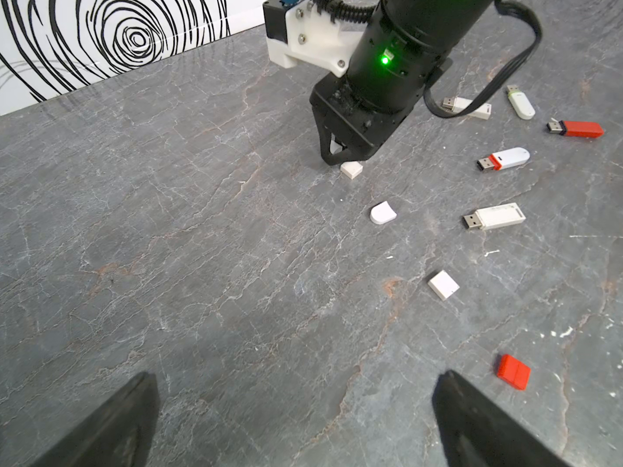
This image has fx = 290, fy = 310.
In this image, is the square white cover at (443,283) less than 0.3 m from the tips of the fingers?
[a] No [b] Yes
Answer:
[b]
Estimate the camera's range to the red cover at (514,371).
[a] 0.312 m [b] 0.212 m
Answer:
[b]
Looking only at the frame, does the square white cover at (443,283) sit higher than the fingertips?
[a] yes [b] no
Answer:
[a]
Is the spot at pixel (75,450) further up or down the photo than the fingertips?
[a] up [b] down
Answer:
[b]
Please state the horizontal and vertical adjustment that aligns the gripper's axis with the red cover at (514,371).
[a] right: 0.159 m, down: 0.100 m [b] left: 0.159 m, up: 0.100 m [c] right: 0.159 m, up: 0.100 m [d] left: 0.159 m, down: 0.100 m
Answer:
[a]
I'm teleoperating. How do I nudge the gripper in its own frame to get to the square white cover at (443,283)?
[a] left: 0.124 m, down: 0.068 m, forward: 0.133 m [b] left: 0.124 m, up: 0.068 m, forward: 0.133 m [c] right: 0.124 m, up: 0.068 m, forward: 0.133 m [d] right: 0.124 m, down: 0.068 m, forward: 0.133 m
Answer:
[d]
